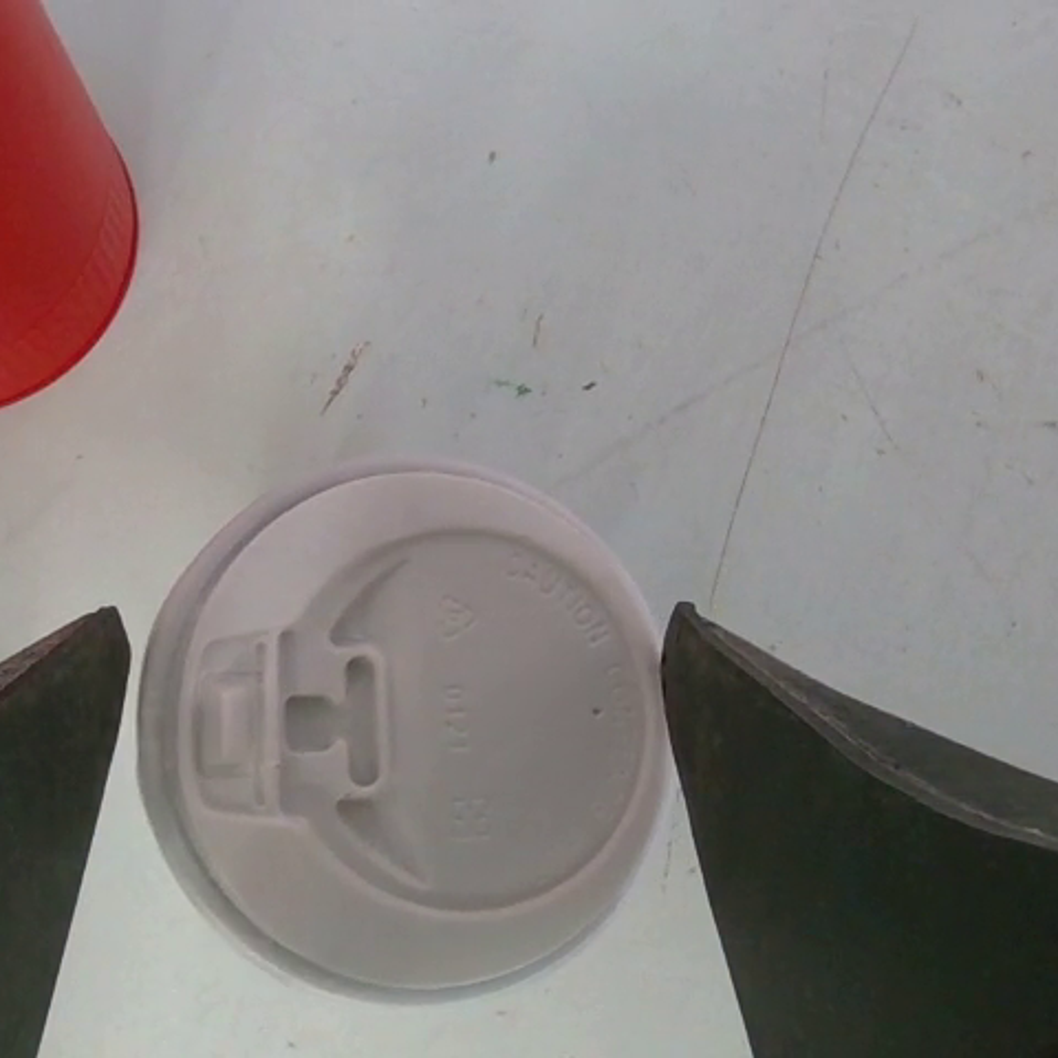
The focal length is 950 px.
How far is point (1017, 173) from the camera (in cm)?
27.6
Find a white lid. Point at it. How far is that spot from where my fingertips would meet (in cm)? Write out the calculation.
Where the fingertips would meet: at (390, 637), depth: about 14.9 cm
White lid: at (402, 721), depth: about 14.4 cm
Forward = object depth - fingertip depth = 14.4 - 14.9 = -0.5 cm
Right of the fingertips: about 0.2 cm
Down from the fingertips: about 1.2 cm
Straight-line distance = sqrt(forward^2 + right^2 + down^2) = sqrt((-0.5)^2 + 0.2^2 + 1.2^2) = 1.3 cm
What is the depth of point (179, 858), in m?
0.143
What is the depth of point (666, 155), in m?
0.276
